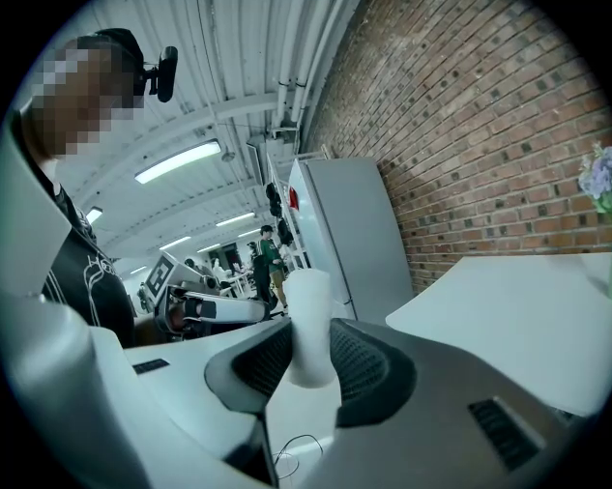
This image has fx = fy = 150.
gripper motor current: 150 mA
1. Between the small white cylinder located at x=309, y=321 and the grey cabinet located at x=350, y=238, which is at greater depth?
The more distant is the grey cabinet.
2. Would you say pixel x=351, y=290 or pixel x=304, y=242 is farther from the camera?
It's pixel x=304, y=242.
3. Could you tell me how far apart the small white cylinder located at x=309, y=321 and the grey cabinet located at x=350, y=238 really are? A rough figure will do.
77 cm
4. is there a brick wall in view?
yes, there's a brick wall in view.
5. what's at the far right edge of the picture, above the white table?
purple flowers
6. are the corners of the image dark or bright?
they're dark, since the round fisheye view leaves black corners.
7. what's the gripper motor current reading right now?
the gripper motor current is 150 mA.
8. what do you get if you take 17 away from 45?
45 minus 17 is 28.
